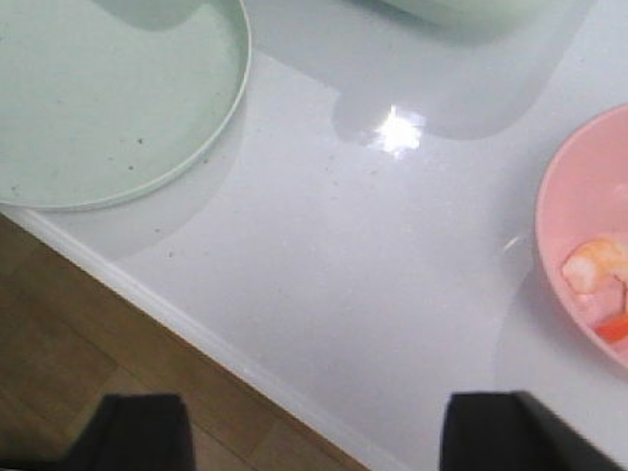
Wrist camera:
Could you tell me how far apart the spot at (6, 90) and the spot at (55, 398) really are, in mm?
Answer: approx 806 millimeters
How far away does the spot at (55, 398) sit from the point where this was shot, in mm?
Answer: 1095 millimeters, roughly.
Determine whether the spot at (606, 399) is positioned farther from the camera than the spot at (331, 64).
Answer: no
